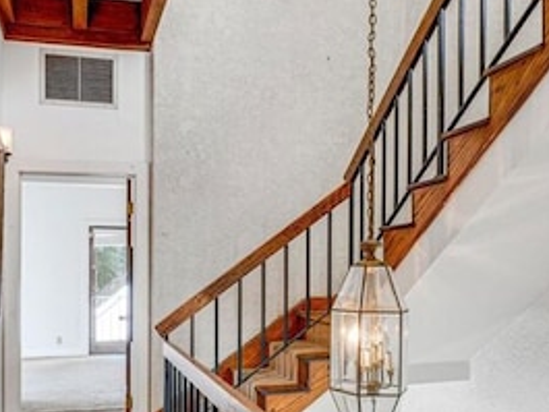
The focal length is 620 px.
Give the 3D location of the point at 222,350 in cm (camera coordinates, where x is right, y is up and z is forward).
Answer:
(-36, -100, 414)

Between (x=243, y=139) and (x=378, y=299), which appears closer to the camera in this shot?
(x=378, y=299)

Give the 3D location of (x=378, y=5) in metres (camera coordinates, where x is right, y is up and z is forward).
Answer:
(0.71, 1.40, 4.65)

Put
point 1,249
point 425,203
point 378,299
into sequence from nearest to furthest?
point 378,299
point 425,203
point 1,249

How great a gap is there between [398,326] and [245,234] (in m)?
2.37

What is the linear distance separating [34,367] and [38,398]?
2.01m

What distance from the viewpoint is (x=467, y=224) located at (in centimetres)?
216

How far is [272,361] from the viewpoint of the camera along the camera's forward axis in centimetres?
363

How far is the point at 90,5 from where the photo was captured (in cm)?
428

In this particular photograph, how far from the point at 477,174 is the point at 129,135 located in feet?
9.54

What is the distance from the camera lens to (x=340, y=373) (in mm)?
2093

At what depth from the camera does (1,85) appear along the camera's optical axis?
13.3 ft

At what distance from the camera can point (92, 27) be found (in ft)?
14.0

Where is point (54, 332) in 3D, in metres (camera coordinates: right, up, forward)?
(-3.19, -1.83, 8.61)

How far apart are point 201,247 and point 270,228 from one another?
1.61ft

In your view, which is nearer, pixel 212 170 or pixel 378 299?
pixel 378 299

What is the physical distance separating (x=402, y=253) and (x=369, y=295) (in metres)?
0.59

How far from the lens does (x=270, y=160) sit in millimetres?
4391

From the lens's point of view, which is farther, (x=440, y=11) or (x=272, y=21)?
(x=272, y=21)

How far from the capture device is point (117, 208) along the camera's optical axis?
8.99 metres

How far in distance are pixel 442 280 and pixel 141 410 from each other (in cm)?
260

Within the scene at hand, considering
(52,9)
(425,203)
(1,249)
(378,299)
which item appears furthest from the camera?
(52,9)

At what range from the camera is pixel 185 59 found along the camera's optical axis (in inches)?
169
